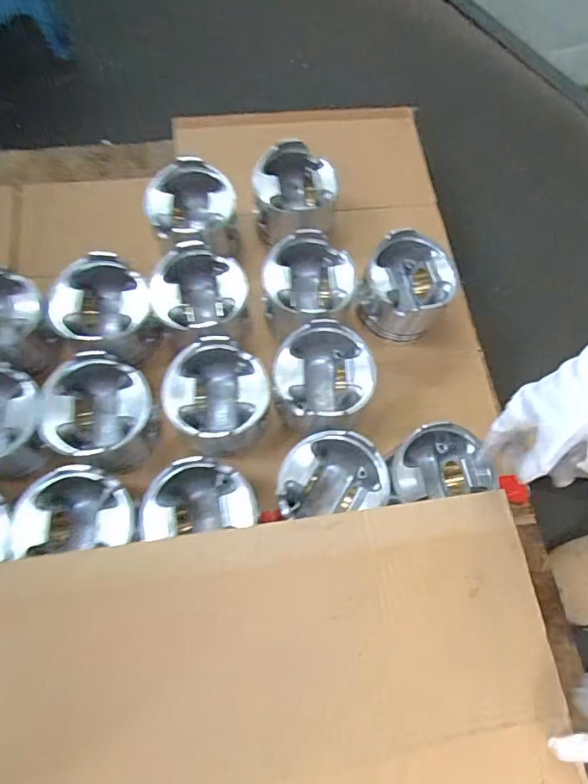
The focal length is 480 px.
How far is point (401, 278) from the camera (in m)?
0.578
